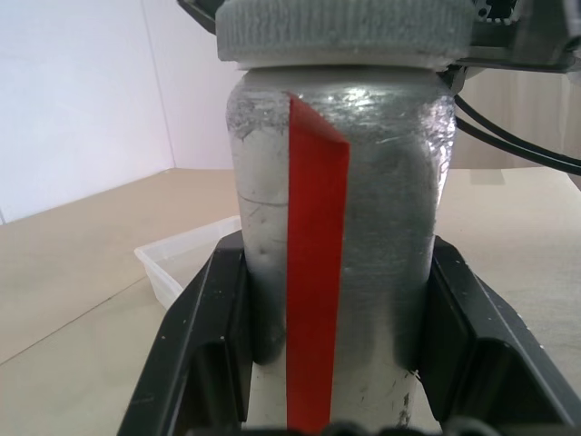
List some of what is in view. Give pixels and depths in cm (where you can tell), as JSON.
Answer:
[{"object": "jar", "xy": [331, 226], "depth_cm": 6.1}, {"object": "clear box", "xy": [182, 259]}]

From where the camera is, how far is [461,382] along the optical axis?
0.063 meters

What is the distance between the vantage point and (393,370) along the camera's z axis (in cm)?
7.4

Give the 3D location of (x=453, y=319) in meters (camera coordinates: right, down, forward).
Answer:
(0.028, 0.018, 0.063)

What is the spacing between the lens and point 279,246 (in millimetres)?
65

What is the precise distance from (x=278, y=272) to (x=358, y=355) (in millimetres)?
24

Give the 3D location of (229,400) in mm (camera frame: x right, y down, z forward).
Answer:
(-12, 33, 63)

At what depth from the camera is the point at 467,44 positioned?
6.1cm

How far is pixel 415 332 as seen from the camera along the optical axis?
74mm

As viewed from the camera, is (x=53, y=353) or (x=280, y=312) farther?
(x=53, y=353)

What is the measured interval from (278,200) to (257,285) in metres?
0.019

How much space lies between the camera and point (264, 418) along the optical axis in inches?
3.26

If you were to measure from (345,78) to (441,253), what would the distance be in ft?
0.139

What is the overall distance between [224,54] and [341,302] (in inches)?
1.96

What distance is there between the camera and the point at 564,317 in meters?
0.251

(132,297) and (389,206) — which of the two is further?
(132,297)

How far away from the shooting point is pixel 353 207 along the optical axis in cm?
6.0
